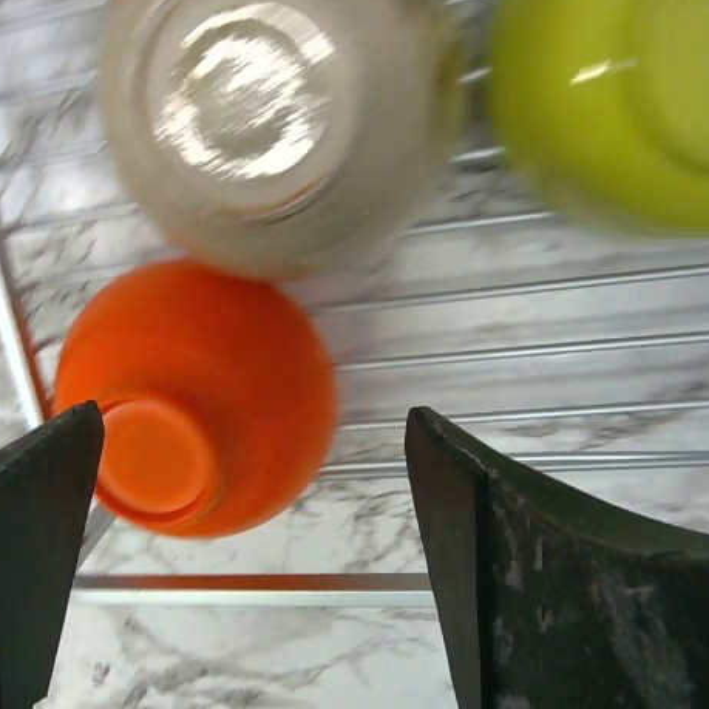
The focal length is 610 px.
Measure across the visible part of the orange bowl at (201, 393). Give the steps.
Physical span ≈ 9.7 cm
Opposite edges: (137, 269), (260, 523)
Span in pixels = √((260 − 137)² + (523 − 269)²) = 282 px
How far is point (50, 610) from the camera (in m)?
0.117
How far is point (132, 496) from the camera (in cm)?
18.1
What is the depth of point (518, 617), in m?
0.080
